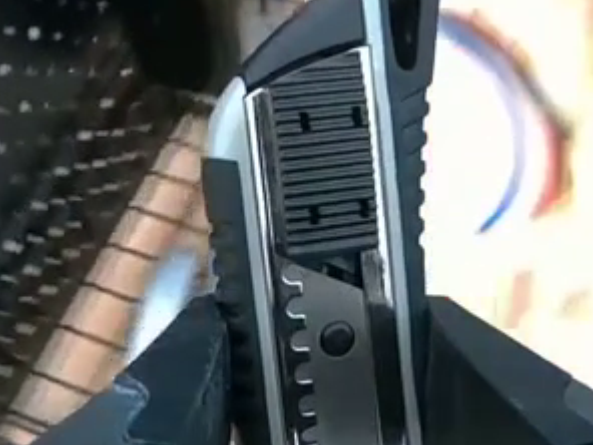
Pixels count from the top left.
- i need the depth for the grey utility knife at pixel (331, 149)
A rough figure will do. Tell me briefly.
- Around 4 in.
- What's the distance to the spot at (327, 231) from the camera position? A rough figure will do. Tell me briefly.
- The spot at (327, 231) sits about 4 in away.
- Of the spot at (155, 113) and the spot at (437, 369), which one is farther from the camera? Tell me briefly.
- Looks like the spot at (155, 113).
